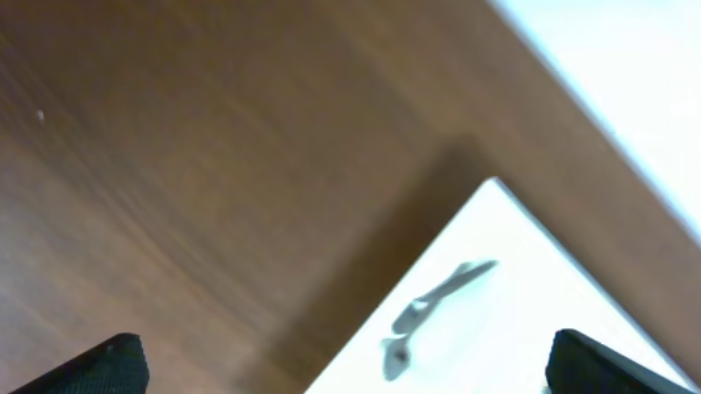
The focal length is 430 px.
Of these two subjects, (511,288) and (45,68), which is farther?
(511,288)

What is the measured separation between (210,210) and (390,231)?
0.173 metres

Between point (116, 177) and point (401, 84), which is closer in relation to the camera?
point (116, 177)

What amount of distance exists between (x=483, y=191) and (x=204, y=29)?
0.975ft

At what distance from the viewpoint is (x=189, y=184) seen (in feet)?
1.265

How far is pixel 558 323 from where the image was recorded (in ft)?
1.507

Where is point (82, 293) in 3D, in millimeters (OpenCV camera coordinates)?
(-232, 83, 364)

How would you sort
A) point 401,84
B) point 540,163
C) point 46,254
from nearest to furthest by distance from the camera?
point 46,254 < point 401,84 < point 540,163

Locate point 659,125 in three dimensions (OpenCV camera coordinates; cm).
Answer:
(32.8, -7.6, 44.8)

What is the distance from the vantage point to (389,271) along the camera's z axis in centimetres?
42.5

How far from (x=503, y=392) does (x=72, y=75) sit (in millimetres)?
515

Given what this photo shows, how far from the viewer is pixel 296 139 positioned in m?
0.407

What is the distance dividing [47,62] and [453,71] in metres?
0.375

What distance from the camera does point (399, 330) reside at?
16.65 inches

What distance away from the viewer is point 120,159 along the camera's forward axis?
0.373 m

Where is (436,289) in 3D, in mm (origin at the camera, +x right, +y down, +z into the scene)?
(87, 94, 432)

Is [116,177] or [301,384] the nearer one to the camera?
[116,177]

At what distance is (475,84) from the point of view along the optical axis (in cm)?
45.0

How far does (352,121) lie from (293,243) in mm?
132

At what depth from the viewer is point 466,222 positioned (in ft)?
1.286

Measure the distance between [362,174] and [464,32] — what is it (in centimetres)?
18.6

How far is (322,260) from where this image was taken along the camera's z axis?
0.411 metres

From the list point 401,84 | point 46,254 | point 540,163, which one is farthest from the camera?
point 540,163
